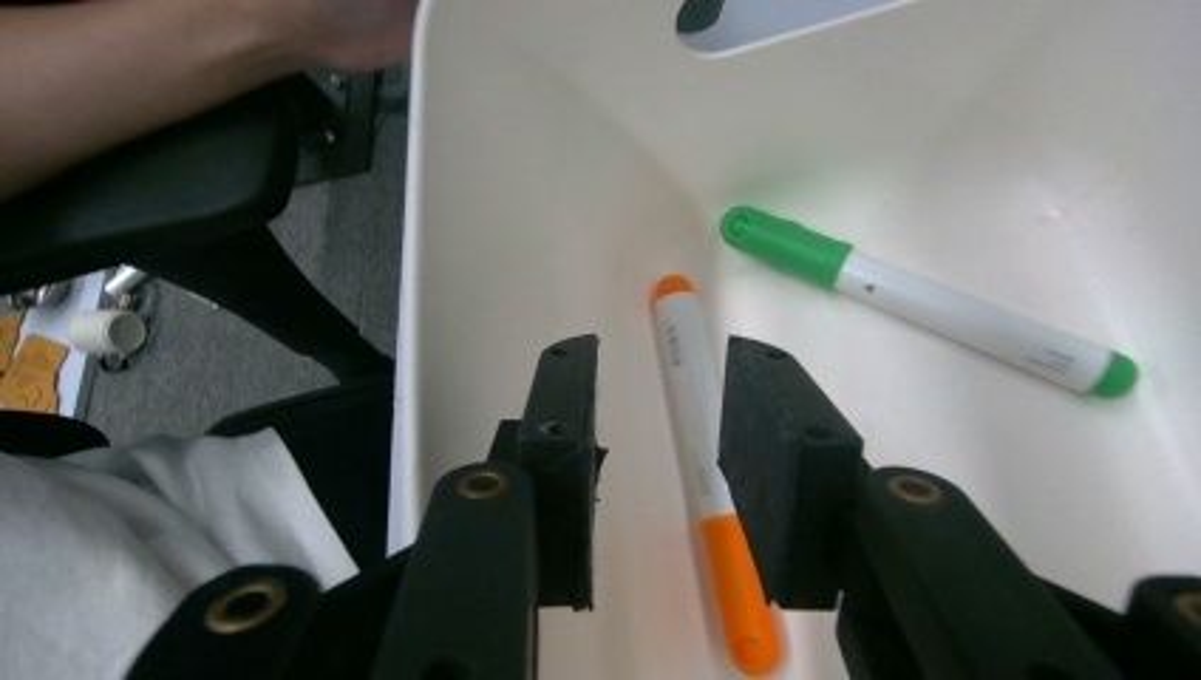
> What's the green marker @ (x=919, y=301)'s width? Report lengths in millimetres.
15 mm
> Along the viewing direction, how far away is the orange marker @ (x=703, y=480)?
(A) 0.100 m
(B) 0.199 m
(B) 0.199 m
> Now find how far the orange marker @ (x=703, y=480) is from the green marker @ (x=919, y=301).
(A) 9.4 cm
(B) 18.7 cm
(A) 9.4 cm
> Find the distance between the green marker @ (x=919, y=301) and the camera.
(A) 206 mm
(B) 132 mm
(A) 206 mm
